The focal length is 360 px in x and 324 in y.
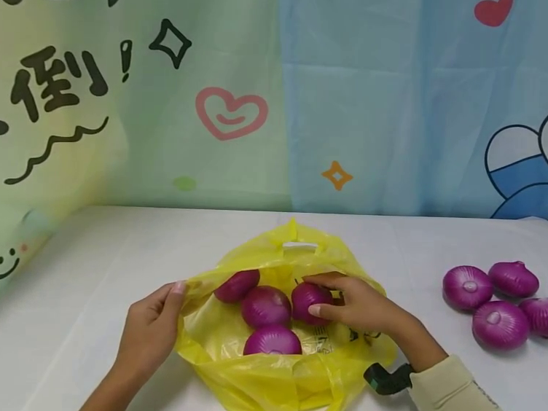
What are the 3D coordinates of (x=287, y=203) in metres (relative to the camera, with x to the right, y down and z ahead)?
(0.030, -0.004, 0.783)

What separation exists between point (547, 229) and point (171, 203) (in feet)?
2.604

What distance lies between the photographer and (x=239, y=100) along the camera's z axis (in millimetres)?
630

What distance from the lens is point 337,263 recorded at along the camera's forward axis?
47.0cm

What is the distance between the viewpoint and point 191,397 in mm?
484

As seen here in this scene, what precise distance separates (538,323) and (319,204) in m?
0.447

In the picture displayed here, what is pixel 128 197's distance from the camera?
0.779 meters

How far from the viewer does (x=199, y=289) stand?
49.0 centimetres

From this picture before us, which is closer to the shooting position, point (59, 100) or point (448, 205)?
point (59, 100)

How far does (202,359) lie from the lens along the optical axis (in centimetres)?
45.2

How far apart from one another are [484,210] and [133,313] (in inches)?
28.32

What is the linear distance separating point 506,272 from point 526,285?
35mm

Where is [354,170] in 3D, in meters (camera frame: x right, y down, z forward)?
(0.156, -0.076, 0.682)

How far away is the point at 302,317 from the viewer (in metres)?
0.507

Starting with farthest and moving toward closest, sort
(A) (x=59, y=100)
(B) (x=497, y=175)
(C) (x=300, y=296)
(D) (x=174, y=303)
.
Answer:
1. (B) (x=497, y=175)
2. (A) (x=59, y=100)
3. (C) (x=300, y=296)
4. (D) (x=174, y=303)

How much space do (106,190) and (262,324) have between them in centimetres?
44.6

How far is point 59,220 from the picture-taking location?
718 mm

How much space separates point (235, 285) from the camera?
560 mm

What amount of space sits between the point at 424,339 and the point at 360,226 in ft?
1.119

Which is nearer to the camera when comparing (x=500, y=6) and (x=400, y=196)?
(x=500, y=6)

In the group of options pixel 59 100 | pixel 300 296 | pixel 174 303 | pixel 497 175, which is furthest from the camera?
pixel 497 175

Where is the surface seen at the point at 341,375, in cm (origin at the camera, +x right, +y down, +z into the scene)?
(8.4, 23.0, 44.1)

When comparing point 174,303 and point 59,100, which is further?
point 59,100
